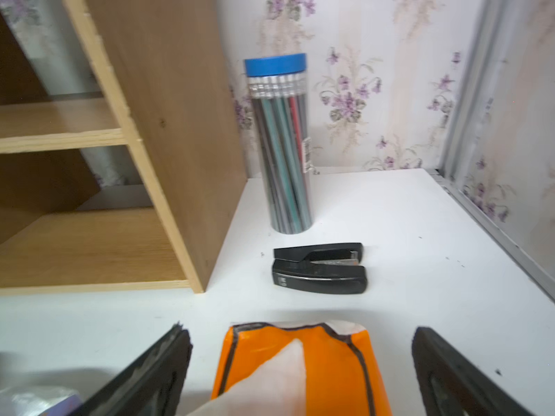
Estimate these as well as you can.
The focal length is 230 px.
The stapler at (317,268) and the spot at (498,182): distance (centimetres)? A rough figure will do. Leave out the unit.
37
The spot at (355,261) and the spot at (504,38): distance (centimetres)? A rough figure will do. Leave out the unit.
42
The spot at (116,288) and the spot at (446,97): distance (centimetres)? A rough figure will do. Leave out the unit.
60
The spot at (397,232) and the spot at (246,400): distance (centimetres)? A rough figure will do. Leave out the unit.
27
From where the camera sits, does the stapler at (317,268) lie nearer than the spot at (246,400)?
No
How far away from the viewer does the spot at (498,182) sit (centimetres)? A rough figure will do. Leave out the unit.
37
